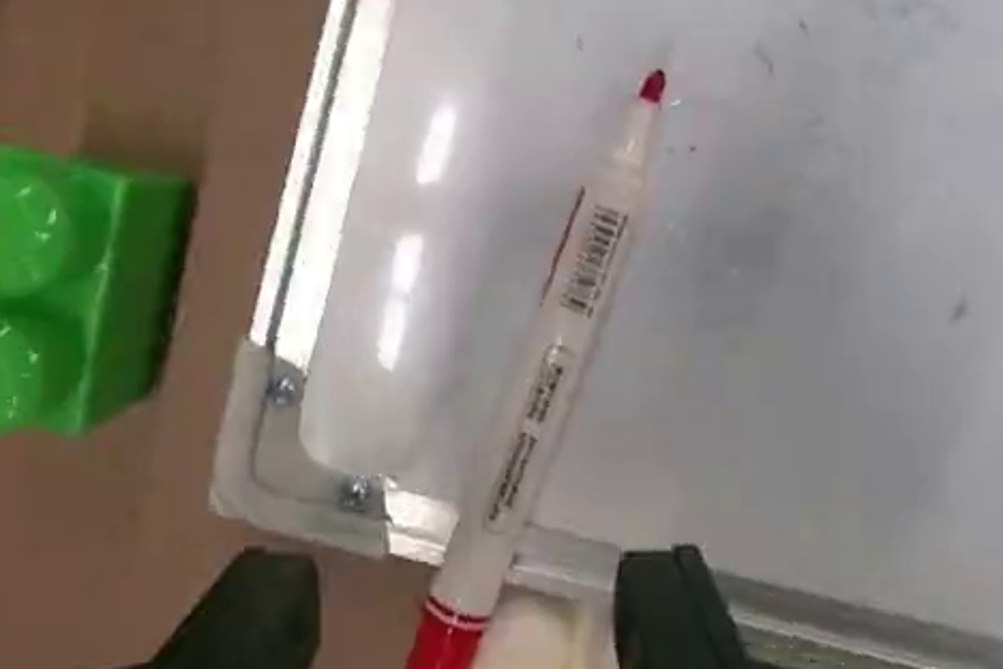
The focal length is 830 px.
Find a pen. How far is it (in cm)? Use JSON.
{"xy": [541, 412], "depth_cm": 18.6}
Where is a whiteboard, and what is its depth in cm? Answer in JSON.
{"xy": [862, 215], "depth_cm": 19.8}
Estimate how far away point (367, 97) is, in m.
0.19
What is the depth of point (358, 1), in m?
0.19
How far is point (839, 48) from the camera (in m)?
0.19
